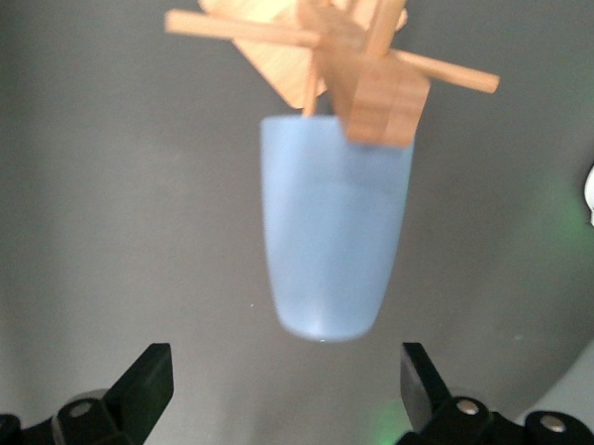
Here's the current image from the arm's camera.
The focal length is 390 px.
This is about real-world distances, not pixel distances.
Query: Could you work out the distance between the spot at (473, 281) and the spot at (387, 359)?
Result: About 24.2 cm.
Query: The spot at (387, 359) — depth?
Result: About 77.9 cm.
Query: What distance is there between the spot at (332, 80) and the spot at (480, 132)?
Result: About 40.0 cm.
Query: Work out how far the spot at (332, 80) is from the camera's viewpoint.
Result: About 17.9 cm.
Query: How much further away from here is the spot at (159, 4) than the spot at (334, 325)?
Result: About 16.1 cm.
